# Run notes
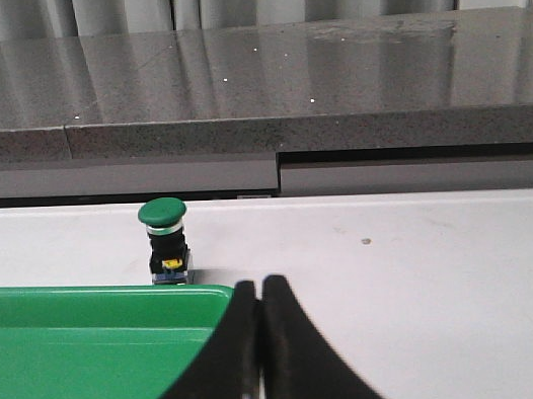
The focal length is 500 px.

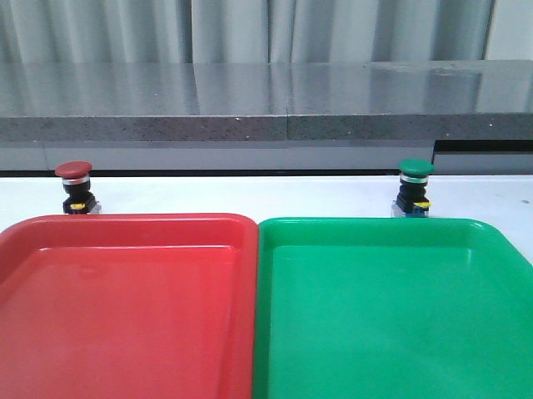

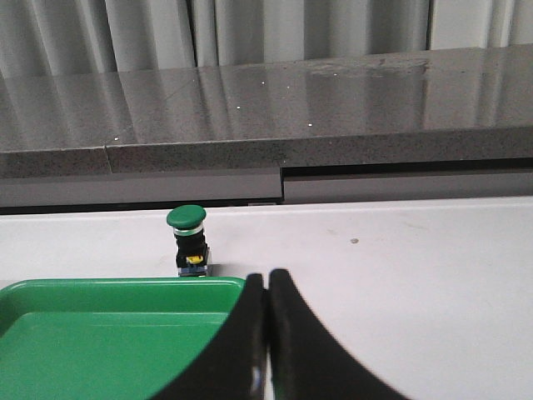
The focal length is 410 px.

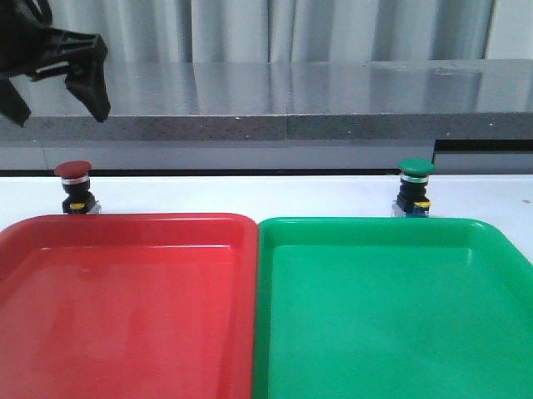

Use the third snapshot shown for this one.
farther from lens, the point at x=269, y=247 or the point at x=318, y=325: The point at x=269, y=247.
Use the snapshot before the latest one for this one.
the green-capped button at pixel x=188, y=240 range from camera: 39.2 cm.
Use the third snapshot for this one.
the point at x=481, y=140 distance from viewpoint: 48.7 cm.
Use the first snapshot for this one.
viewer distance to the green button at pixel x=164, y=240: 39.3 cm.
